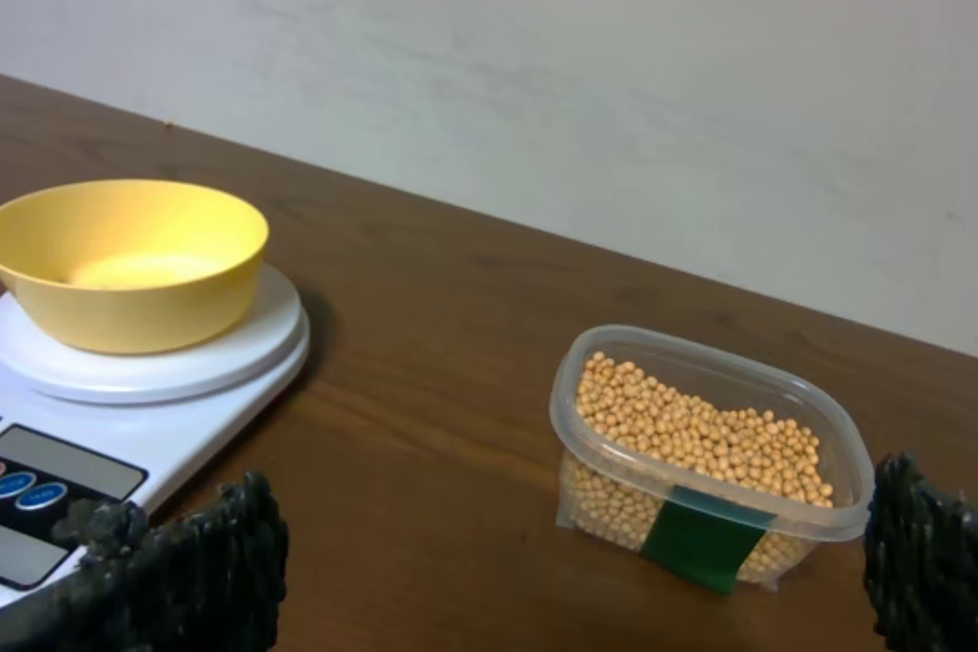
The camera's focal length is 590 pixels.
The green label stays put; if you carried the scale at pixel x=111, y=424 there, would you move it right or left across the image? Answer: right
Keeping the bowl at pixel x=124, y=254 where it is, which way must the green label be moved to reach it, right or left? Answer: left
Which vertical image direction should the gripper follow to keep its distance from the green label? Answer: up
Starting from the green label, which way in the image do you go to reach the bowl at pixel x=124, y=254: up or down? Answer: up
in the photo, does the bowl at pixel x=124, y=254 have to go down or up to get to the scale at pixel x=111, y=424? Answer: down
